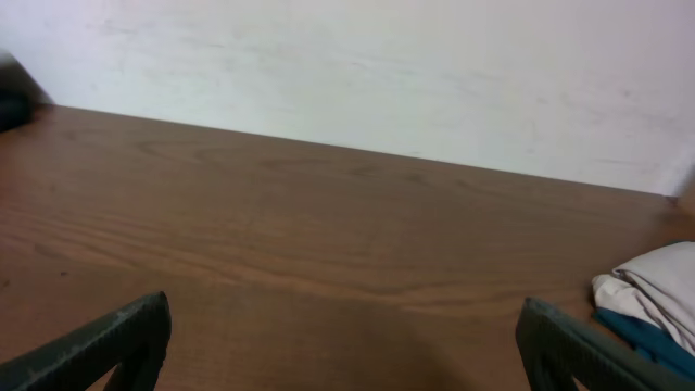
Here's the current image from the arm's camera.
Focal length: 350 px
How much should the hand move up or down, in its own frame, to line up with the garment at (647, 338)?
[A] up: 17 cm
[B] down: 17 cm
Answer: [B] down: 17 cm
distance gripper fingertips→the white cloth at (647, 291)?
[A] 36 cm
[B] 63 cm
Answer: [A] 36 cm
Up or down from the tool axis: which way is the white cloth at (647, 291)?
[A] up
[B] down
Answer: [B] down
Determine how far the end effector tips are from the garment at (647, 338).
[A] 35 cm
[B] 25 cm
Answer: [A] 35 cm
